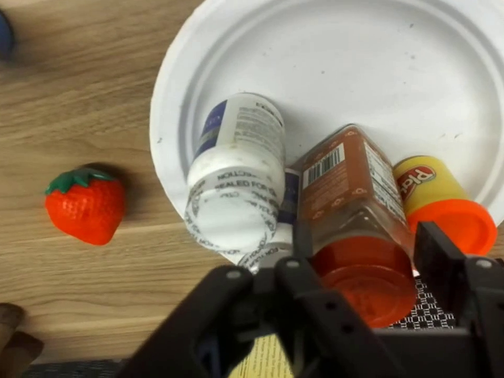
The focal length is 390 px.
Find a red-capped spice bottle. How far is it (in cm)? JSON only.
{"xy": [349, 197], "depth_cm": 17.5}
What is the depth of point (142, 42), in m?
0.205
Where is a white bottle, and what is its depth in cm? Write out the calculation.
Position in the image: (235, 174)
Opposite edges: (191, 164), (284, 189)
Span in the image = √((284 - 191)² + (189 - 164)²) = 96 px
Actual span ≈ 4.3 cm
Distance from the camera = focal length × actual span / span in the image = 390 × 4.3 / 96 = 17.5 cm
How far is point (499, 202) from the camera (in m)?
0.234
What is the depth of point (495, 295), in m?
0.101
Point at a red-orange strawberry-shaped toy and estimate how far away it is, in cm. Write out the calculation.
Position in the image: (84, 193)
Opposite edges: (69, 234), (100, 171)
Span in the image = √((100 - 69)² + (234 - 171)²) = 70 px
Actual span ≈ 4.2 cm
Distance from the camera = focal length × actual span / span in the image = 390 × 4.2 / 70 = 23.4 cm
